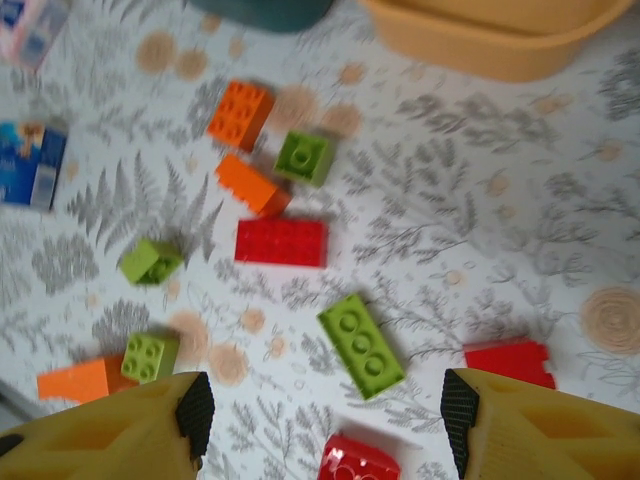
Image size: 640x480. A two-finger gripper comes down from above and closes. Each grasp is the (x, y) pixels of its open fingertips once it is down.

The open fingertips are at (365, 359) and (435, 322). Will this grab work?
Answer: No

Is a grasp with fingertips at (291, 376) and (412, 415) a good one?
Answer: No

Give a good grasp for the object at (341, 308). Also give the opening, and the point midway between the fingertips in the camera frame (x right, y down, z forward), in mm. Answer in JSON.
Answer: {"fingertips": [[328, 363], [396, 323]], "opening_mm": 54, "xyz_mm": [26, 70, 263]}

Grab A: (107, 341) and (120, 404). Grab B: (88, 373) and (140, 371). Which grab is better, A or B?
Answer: A

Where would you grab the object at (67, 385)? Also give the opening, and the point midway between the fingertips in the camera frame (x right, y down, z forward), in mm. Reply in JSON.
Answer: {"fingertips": [[113, 341], [126, 400]], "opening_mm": 47, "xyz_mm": [-159, 103, 303]}

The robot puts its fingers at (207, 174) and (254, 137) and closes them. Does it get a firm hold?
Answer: No

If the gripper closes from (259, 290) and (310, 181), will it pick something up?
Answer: No

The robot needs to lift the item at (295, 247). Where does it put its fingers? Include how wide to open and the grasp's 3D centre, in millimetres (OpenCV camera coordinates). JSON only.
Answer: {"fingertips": [[260, 273], [278, 173]], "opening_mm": 75, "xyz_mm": [-39, -13, 287]}

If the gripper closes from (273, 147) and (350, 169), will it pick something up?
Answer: Yes

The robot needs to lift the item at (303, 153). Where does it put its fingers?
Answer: [[276, 154], [341, 174]]

